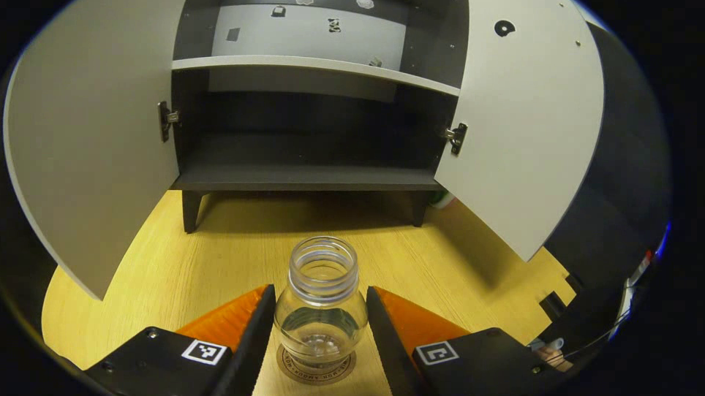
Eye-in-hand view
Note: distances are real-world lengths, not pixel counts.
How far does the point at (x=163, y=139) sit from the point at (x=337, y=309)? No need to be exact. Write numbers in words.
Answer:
twenty-eight centimetres
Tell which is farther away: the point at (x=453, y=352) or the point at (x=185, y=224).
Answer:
the point at (x=185, y=224)
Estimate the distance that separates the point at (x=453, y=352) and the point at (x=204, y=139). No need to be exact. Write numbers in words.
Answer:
fifty-one centimetres
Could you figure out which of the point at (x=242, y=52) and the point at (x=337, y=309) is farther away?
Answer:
the point at (x=242, y=52)
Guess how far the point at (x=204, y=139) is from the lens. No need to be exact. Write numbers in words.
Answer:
thirty-nine centimetres
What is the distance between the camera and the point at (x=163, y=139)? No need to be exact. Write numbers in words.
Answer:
twenty centimetres
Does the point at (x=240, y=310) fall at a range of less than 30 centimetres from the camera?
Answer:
yes
